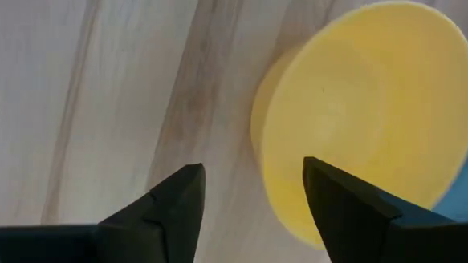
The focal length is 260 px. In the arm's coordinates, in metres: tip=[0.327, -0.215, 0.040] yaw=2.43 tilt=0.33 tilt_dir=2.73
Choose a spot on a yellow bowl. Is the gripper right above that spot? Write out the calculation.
Yellow bowl: at (370, 110)
Where the gripper would land: (222, 136)
Offset right in the picture ≈ 0.094 m
Offset up in the picture ≈ 0.011 m
Picture right, in the arm's axes = (cos(yaw), sin(yaw)) = (cos(2.43), sin(2.43)) = (-0.757, 0.653)
Picture up, in the arm's axes = (-sin(yaw), cos(yaw)) = (-0.653, -0.757)
Move = offset right × picture right + offset up × picture up = 0.094 × (-0.757, 0.653) + 0.011 × (-0.653, -0.757) = (-0.078, 0.053) m
Target = tip + move = (0.327, -0.215) + (-0.078, 0.053) = (0.249, -0.162) m
Length of the move = √((-0.078)² + 0.053²) = 0.094 m
Lined up (within 0.02 m)? 0.094 ≥ 0.02, so no
